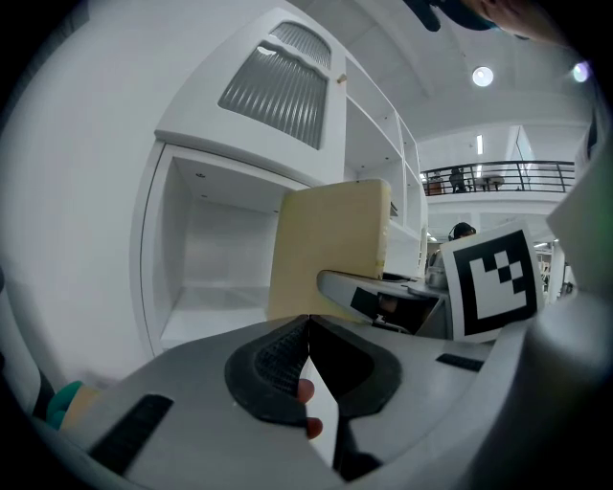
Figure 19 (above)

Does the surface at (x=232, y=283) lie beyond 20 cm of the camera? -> yep
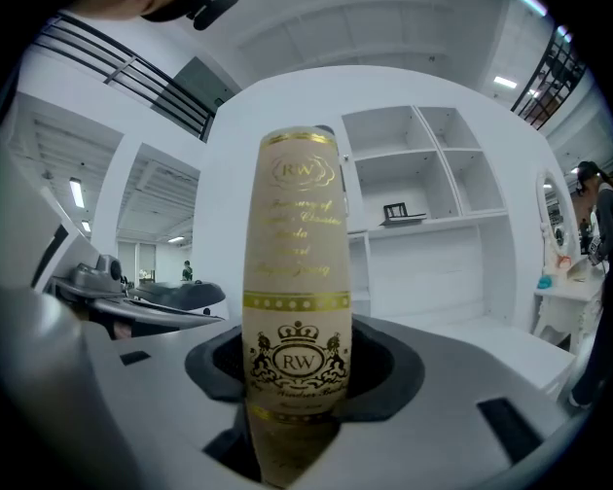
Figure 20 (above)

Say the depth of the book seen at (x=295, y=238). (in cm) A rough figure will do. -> It's roughly 7 cm from the lens.
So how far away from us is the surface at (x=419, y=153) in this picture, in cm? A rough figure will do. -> Looks like 48 cm.
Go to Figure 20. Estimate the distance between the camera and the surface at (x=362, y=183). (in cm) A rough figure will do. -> Somewhere near 76 cm.
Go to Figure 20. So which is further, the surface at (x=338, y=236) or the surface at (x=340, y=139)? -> The surface at (x=340, y=139) is further.
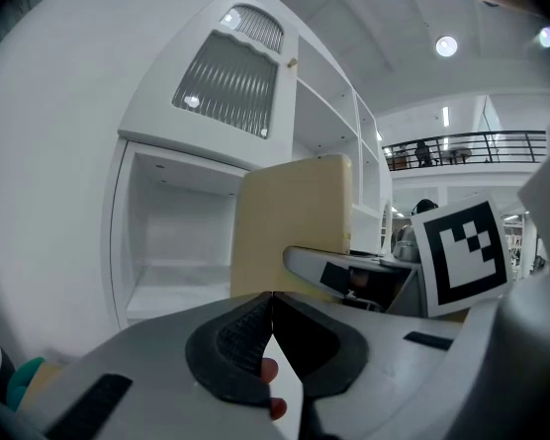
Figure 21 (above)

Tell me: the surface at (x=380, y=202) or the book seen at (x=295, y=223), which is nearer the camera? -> The book seen at (x=295, y=223) is nearer.
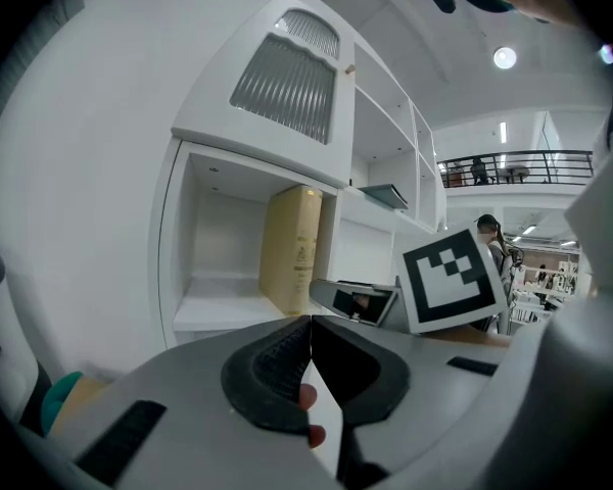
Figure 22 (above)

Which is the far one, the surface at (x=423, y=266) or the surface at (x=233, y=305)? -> I think the surface at (x=233, y=305).
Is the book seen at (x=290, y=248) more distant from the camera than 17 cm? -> yep
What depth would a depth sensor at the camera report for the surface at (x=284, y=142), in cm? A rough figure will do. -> About 20 cm.
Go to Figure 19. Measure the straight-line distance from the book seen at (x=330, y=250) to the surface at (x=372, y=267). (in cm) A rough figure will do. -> Roughly 5 cm in a straight line.
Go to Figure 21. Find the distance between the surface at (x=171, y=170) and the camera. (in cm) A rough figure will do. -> Maybe 23 cm.
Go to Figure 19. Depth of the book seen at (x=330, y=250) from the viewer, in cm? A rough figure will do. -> I'd say 16 cm.
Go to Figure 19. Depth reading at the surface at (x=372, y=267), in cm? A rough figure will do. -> Looks like 13 cm.
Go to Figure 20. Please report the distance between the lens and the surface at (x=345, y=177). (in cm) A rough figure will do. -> The camera is 57 cm from the surface at (x=345, y=177).
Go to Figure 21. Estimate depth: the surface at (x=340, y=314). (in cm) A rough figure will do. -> About 7 cm from the camera.
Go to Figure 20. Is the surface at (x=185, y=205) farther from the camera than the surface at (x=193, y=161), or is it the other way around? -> It would be the surface at (x=185, y=205).
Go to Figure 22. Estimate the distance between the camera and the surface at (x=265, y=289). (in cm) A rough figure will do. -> Roughly 32 cm from the viewpoint.
